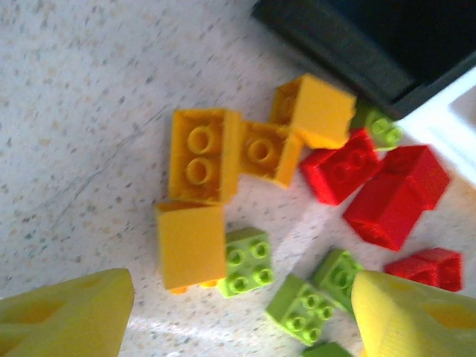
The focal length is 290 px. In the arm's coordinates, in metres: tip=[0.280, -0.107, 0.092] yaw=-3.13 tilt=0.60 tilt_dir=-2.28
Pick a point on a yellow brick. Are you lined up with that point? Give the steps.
Yellow brick: pixel (191, 244)
Where the gripper would land, going straight down: (197, 243)
Error right in the image ≈ -0.003 m
Error up in the image ≈ 0.000 m
Image right, in the arm's axes = (cos(yaw), sin(yaw)) = (cos(-3.13), sin(-3.13)) = (-1.000, -0.012)
Image up, in the arm's axes = (-sin(yaw), cos(yaw)) = (0.012, -1.000)
Move = error right · image right + error up · image up = -0.003 · (-1.000, -0.012) + 0.000 · (0.012, -1.000) = (0.003, 0.000) m
New position = tip + move = (0.280, -0.107) + (0.003, 0.000) = (0.283, -0.107) m
Distance to move = √(0.003² + 0.000²) = 0.003 m
Lined up (within 0.02 m)? 0.003 < 0.02, so yes
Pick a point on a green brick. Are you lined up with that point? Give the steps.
Green brick: pixel (245, 262)
Where the gripper would land, going straight down: (197, 243)
Error right in the image ≈ 0.032 m
Error up in the image ≈ -0.017 m
Image right, in the arm's axes = (cos(yaw), sin(yaw)) = (cos(-3.13), sin(-3.13)) = (-1.000, -0.012)
Image up, in the arm's axes = (-sin(yaw), cos(yaw)) = (0.012, -1.000)
Move = error right · image right + error up · image up = 0.032 · (-1.000, -0.012) + (-0.017) · (0.012, -1.000) = (-0.032, 0.017) m
New position = tip + move = (0.280, -0.107) + (-0.032, 0.017) = (0.248, -0.090) m
Distance to move = √((-0.032)² + 0.017²) = 0.036 m
Lined up (within 0.02 m)? 0.036 ≥ 0.02, so no
